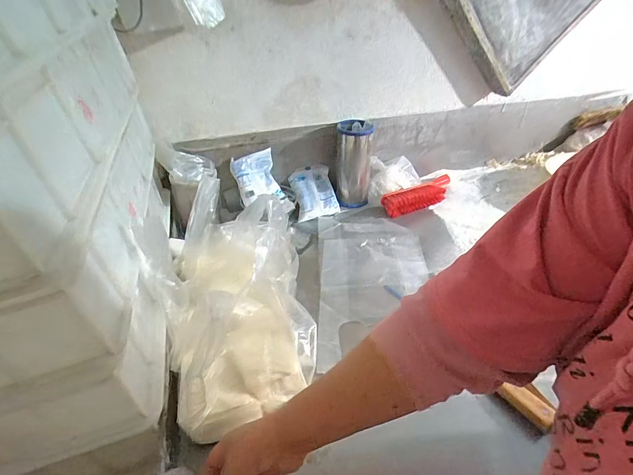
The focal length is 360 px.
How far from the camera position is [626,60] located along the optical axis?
1.198m

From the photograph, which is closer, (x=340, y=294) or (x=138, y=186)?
(x=138, y=186)

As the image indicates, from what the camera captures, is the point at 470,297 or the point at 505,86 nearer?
the point at 470,297

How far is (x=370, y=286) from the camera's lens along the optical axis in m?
0.719

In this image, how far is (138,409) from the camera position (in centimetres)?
41.9

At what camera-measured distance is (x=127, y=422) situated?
417 mm

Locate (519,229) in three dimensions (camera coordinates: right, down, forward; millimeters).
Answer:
(150, -6, 262)

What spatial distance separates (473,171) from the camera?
48.14 inches

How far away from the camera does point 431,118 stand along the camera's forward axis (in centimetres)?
110.1

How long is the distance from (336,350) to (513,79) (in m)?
0.958

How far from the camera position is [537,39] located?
3.250ft

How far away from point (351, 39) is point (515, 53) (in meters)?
0.472

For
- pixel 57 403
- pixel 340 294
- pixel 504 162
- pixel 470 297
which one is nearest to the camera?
pixel 470 297

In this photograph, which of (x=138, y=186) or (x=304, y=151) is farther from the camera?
(x=304, y=151)

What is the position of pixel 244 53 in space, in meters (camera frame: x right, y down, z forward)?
(-0.170, -0.435, 0.843)

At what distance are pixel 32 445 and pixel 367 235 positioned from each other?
70.1cm

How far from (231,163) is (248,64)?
0.246 m

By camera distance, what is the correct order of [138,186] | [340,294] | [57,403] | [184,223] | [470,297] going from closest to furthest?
[470,297] < [57,403] < [138,186] < [340,294] < [184,223]

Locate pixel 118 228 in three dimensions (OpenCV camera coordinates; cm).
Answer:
(-24.8, -1.1, 44.5)

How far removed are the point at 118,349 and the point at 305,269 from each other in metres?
0.467

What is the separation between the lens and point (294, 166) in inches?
38.92

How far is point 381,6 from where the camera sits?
87.3cm

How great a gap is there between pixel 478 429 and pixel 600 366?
33.2 centimetres
